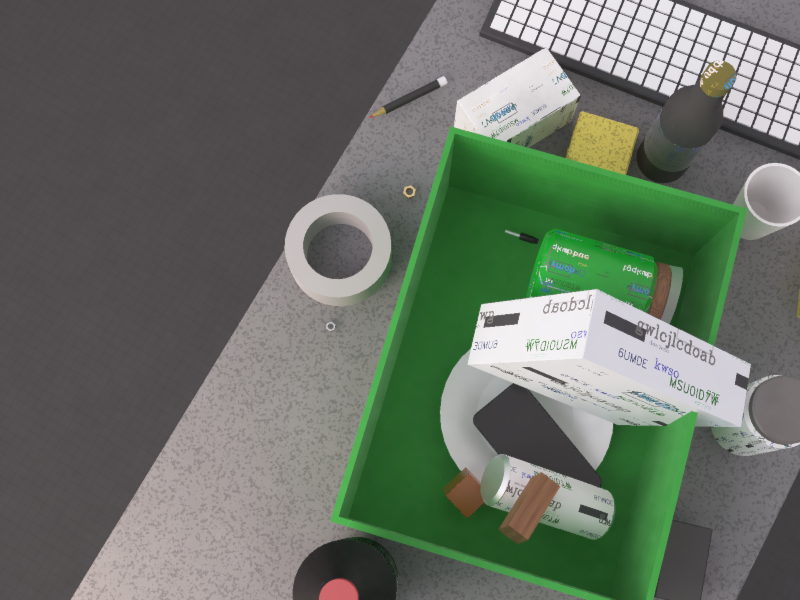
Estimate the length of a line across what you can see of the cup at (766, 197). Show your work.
Actual span ≈ 7.4 cm
Opposite edges: (766, 164), (766, 234)
Span in pixels = 234 - 164 = 70 px
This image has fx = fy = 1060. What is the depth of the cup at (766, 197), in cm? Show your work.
Distance from the camera = focal length * actual span / span in pixels = 1060 * 7.4 / 70 = 112.1 cm
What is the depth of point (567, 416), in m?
1.153
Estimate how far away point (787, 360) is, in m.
1.172
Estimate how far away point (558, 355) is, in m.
0.926
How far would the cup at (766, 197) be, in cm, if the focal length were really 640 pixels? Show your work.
Distance from the camera = focal length * actual span / span in pixels = 640 * 7.4 / 70 = 67.7 cm
